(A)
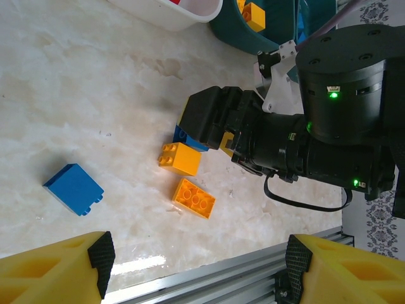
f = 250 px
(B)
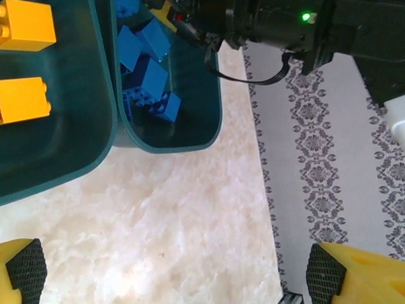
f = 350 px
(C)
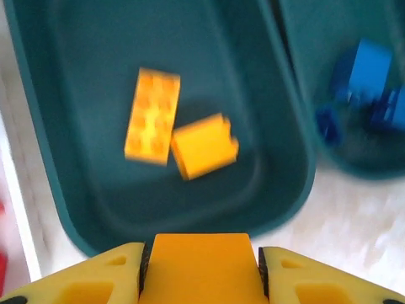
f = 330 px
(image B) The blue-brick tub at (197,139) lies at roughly 403mm from the camera.
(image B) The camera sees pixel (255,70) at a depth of 695mm.
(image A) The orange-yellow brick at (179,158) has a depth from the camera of 303mm.
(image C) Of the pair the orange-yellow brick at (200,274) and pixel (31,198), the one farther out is pixel (31,198).
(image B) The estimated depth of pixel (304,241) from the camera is 710mm.
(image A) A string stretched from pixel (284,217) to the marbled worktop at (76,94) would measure 432mm.
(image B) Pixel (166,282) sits 418mm from the camera.
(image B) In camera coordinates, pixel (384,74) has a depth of 228mm.
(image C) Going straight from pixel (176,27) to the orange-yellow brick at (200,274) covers 240mm.
